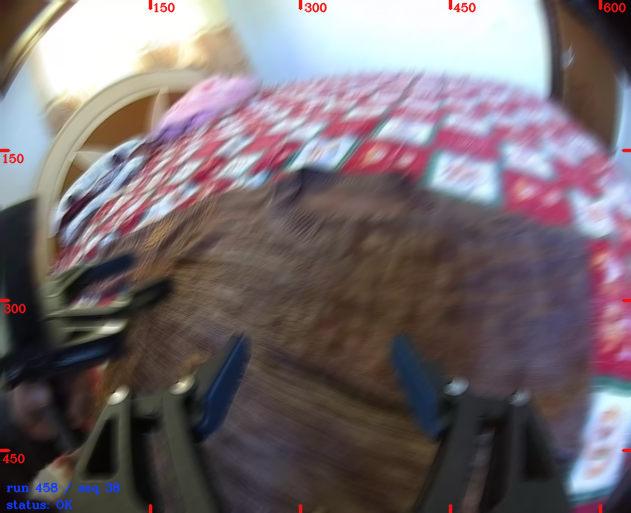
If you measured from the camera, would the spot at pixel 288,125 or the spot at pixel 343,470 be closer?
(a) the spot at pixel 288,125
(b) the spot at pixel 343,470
b
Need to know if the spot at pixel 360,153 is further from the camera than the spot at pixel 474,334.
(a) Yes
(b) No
a
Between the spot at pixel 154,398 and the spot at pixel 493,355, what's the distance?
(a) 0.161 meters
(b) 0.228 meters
a
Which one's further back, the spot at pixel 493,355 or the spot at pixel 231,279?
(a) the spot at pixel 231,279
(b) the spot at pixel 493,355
a
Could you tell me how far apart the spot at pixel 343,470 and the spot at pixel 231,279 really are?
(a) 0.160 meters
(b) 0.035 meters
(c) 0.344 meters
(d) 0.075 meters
a
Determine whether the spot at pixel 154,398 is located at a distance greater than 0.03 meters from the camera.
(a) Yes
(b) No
a
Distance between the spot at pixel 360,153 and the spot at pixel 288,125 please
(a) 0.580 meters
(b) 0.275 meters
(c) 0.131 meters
b
